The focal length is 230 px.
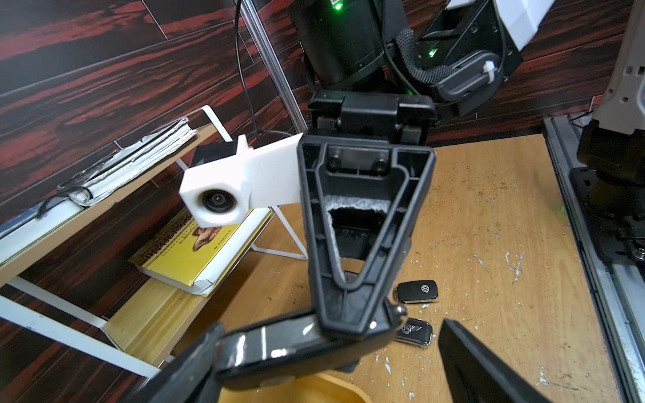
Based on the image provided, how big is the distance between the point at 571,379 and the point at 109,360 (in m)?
0.518

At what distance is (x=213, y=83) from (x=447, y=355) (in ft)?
2.377

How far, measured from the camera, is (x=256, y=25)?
0.689m

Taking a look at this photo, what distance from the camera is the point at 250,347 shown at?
0.243 feet

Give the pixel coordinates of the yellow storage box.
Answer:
(314, 387)

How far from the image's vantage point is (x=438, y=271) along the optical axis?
0.396 metres

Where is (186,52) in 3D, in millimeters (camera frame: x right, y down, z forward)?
(-349, -344, 546)

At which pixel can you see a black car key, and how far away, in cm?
[296, 345], 7.4 cm

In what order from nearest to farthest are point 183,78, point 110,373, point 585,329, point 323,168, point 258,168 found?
point 323,168, point 258,168, point 585,329, point 110,373, point 183,78

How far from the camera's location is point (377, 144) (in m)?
0.108

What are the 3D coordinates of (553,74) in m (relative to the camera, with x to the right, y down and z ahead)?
(0.495, -0.271, 0.502)

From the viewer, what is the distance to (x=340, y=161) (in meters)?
0.111

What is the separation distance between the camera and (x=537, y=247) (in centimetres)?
36.4

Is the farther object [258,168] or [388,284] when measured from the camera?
[258,168]

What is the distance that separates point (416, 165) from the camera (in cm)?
10.6

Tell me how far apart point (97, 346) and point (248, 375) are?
0.299 meters

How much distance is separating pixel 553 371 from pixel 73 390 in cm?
75.2

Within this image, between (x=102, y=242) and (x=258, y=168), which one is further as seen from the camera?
(x=102, y=242)

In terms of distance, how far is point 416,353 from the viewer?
322mm
